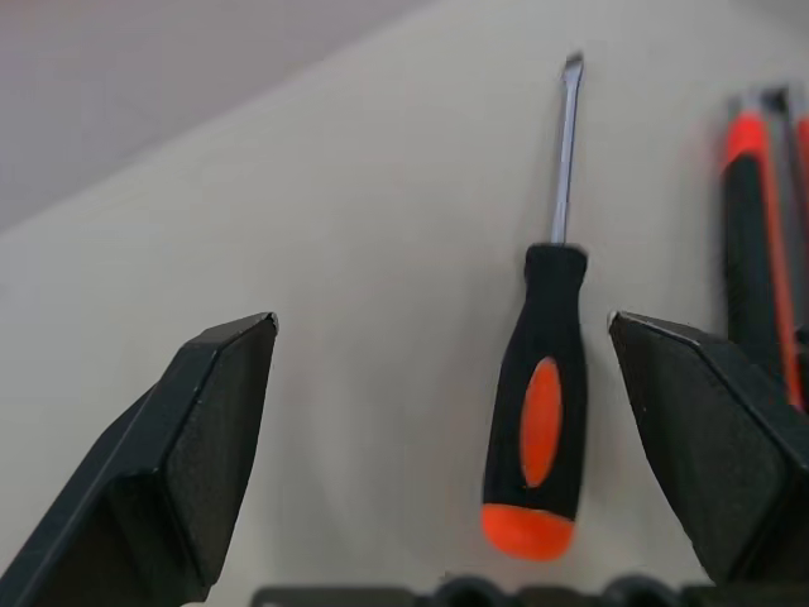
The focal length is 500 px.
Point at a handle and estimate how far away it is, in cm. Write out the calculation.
Pixel: (537, 404)
Endpoints: (524, 558), (558, 246)
Span in pixels = √((558 - 524)² + (558 - 246)²) = 314 px
True span ≈ 8.3 cm
Distance from the camera = focal length · true span / span in pixels = 500 · 8.3 / 314 = 13.2 cm
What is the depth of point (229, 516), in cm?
7.6
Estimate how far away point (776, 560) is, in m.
0.06
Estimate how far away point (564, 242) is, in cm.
15.6
